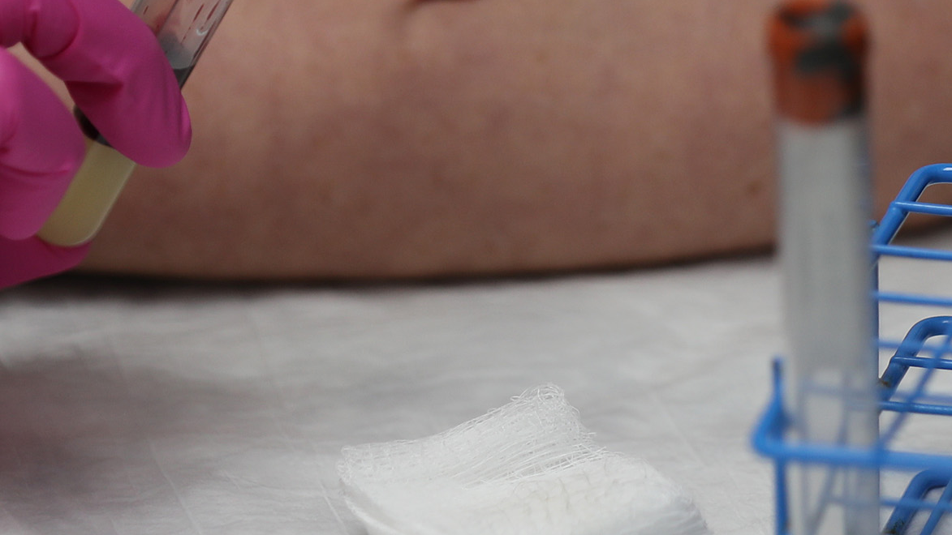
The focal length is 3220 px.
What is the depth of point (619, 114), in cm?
68.9
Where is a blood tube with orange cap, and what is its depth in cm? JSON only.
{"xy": [828, 353], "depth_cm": 48.4}
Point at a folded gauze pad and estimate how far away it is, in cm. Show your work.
Pixel: (521, 513)
Endpoints: (341, 484), (711, 532)
Size in pixels = sqrt((711 - 341)^2 + (532 - 484)^2) = 373 px
Actual size: about 6.5 cm
Depth = focal length * actual size / size in pixels = 3220 * 6.5 / 373 = 56.1 cm
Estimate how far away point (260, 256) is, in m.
0.684
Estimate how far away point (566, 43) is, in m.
0.693
